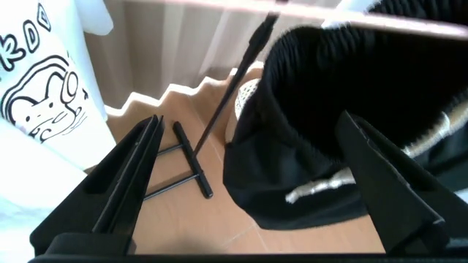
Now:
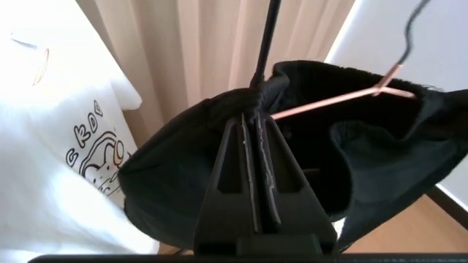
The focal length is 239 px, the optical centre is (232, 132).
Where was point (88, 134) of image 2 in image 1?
[22, 52]
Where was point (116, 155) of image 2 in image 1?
[65, 91]
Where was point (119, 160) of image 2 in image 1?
[69, 97]
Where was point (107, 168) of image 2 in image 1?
[50, 105]
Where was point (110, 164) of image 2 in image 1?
[54, 100]
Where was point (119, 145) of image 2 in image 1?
[72, 78]
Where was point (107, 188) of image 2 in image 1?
[47, 130]
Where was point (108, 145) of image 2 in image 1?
[54, 74]
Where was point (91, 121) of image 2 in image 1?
[28, 34]
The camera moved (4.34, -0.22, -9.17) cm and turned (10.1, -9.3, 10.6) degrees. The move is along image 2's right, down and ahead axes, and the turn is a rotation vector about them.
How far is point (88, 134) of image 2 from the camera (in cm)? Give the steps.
In image 1: (22, 52)
Lens distortion: small
With the camera's turn undone = (22, 52) rotated by (-10.1, 9.3, -10.6) degrees = (81, 134)
Parallax in x = 81 - 88 = -7 px, too small to triangulate
Estimated depth ≈ 40.8 cm
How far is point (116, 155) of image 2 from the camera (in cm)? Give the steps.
In image 1: (65, 91)
Lens distortion: small
With the camera's turn undone = (65, 91) rotated by (-10.1, 9.3, -10.6) degrees = (117, 160)
Parallax in y = 160 - 155 = 5 px, too small to triangulate
Estimated depth ≈ 50.8 cm
